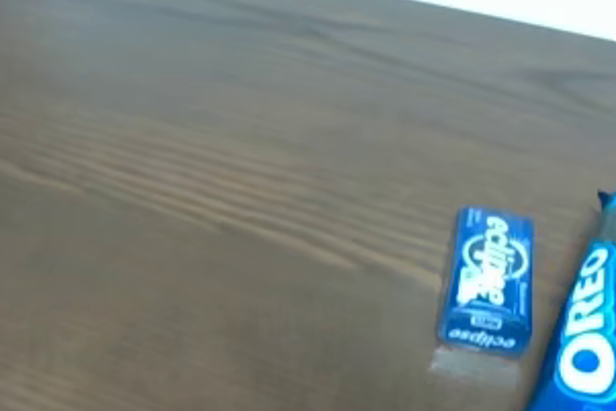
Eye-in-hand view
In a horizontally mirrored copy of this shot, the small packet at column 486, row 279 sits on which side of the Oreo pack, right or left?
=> right
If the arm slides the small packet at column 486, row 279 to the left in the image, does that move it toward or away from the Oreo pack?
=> away from
